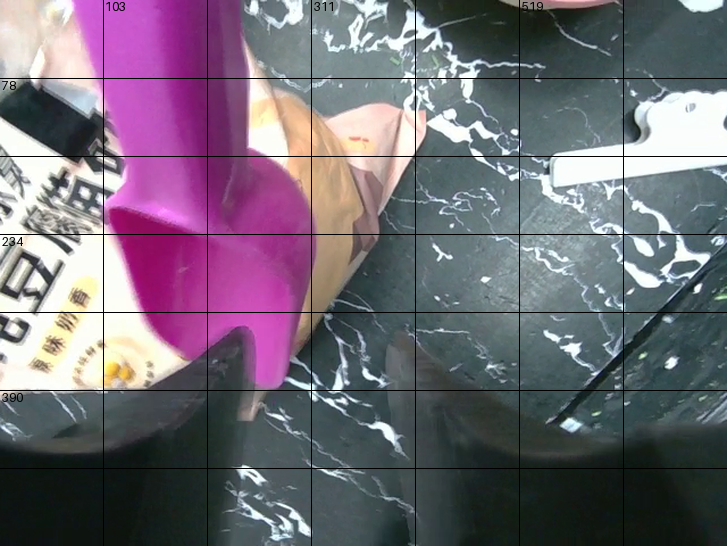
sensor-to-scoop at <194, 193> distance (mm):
99
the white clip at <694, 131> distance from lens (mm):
306
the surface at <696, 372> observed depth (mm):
334
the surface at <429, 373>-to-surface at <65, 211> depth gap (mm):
82
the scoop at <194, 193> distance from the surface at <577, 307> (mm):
298
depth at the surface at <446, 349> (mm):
350
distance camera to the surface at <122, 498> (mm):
60
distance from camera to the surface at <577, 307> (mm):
337
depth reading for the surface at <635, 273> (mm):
330
